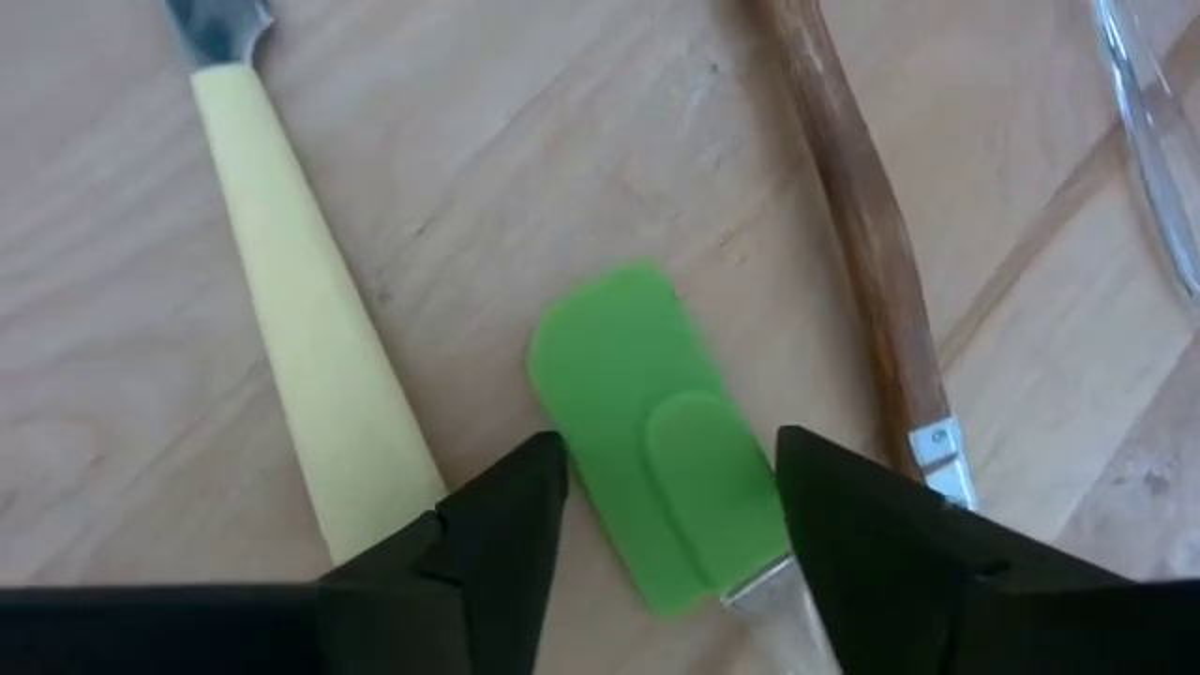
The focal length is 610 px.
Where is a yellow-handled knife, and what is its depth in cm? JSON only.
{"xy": [310, 357], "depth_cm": 8.9}
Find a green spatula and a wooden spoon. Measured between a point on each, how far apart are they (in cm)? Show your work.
Green spatula: at (647, 452), depth ~ 9.9 cm
Wooden spoon: at (855, 244), depth ~ 10.5 cm
Gap in the image plane ~ 5.1 cm
Depth gap = 10.5 - 9.9 = 0.6 cm
Total distance = sqrt(gap in the image plane**2 + depth gap**2) = sqrt(5.1**2 + 0.6**2) = 5.1 cm
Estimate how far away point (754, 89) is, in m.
0.106
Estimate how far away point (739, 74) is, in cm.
10.6
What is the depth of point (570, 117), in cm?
10.1
